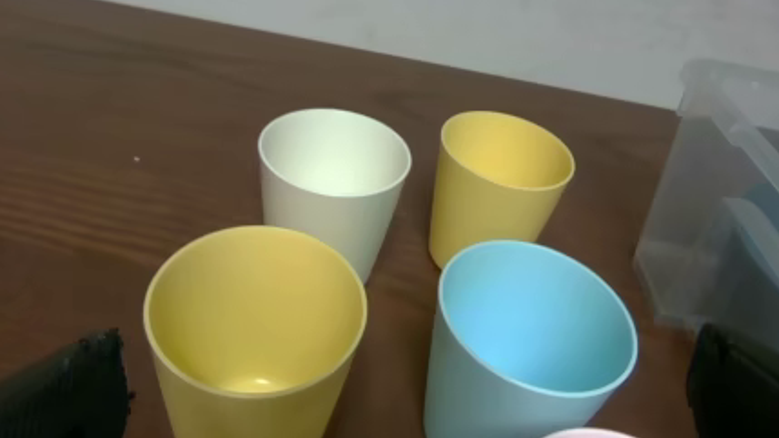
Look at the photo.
**Question:** left/right distance from the fingertips to the yellow cup at [507, 162]
**Answer:** Right 6.8 cm.

**Question:** left/right distance from the fingertips to the blue cup at [534, 338]
**Answer:** Right 6.4 cm.

